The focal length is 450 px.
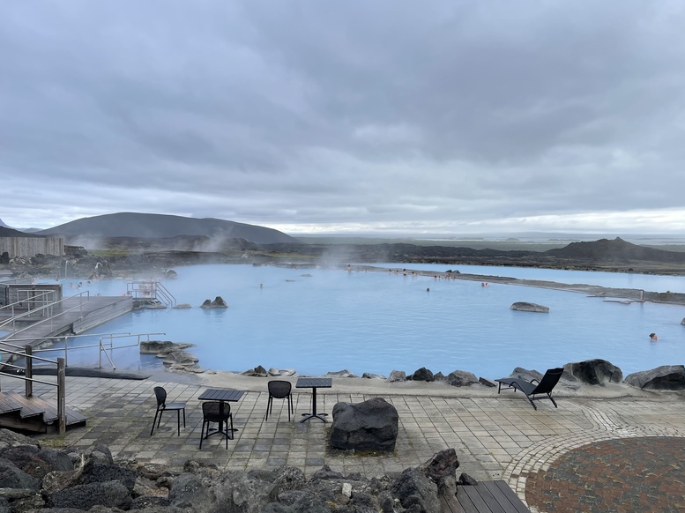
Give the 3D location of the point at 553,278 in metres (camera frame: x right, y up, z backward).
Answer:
(16.15, -1.67, -34.17)

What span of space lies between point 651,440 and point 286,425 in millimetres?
4058

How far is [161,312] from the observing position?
17.6m

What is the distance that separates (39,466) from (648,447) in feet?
18.3

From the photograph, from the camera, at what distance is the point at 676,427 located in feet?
17.4

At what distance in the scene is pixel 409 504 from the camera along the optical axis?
3.11 meters

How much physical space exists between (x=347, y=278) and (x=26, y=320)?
74.3 ft

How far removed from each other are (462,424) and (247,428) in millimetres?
2560

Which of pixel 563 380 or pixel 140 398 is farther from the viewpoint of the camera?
pixel 563 380

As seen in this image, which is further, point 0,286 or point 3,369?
point 0,286

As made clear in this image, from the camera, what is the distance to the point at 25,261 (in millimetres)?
33071

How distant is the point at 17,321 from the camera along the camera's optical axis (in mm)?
11658

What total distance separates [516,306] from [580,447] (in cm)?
1565

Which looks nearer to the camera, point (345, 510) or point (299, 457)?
point (345, 510)

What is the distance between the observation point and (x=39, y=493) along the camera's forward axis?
2863 millimetres

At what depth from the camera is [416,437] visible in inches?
196

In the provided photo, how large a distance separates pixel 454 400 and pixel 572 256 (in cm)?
5236

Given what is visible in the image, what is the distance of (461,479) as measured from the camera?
3711mm

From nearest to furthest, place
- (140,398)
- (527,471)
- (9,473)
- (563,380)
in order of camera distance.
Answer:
(9,473) < (527,471) < (140,398) < (563,380)

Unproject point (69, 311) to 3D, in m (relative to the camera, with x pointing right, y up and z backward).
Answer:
(-7.59, -1.54, -12.43)

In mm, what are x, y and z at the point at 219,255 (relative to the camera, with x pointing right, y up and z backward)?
(-13429, 129, -48978)

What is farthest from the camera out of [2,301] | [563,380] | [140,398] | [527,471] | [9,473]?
[2,301]

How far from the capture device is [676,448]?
15.1ft
